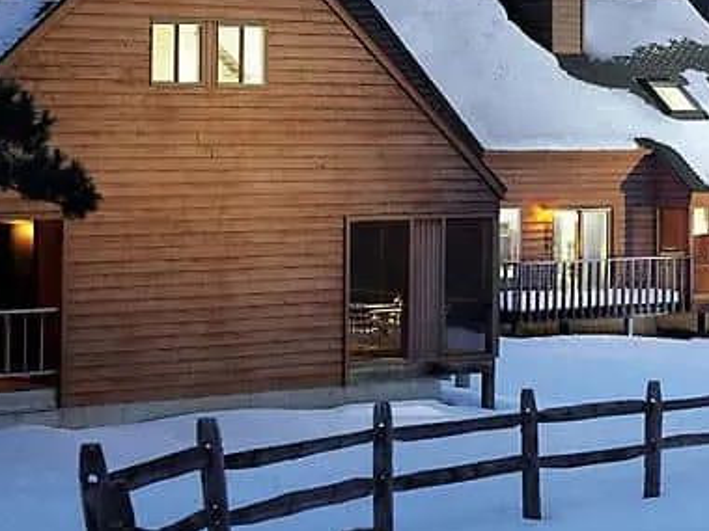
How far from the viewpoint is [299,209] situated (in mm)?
28904

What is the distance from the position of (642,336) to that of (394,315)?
1320 centimetres

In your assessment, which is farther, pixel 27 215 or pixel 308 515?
pixel 27 215

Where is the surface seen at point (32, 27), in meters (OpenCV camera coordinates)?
(-4.07, -3.03, 26.40)

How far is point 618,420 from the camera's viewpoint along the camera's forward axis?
28034 mm

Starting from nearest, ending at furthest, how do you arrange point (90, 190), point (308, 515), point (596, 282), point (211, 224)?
point (308, 515) < point (90, 190) < point (211, 224) < point (596, 282)

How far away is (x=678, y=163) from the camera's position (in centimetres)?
4408

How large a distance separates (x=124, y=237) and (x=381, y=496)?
11698 mm

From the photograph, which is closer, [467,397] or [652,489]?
[652,489]

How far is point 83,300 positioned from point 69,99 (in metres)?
2.61

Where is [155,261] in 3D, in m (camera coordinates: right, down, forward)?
(-2.64, -0.05, 27.53)

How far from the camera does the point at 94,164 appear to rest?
26853 millimetres

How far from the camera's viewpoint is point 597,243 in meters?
44.4

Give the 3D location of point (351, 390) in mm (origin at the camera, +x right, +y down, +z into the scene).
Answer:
(-41, 1812, 29660)

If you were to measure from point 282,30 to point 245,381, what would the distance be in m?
4.90

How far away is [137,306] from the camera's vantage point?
27428mm

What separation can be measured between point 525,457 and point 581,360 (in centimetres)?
1875

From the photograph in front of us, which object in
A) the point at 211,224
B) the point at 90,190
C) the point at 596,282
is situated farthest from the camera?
the point at 596,282

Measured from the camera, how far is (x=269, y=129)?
2851 centimetres

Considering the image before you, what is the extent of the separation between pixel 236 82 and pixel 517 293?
12971 millimetres

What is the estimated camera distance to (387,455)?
16.0 m

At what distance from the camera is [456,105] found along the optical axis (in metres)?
43.4

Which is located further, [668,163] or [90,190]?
[668,163]
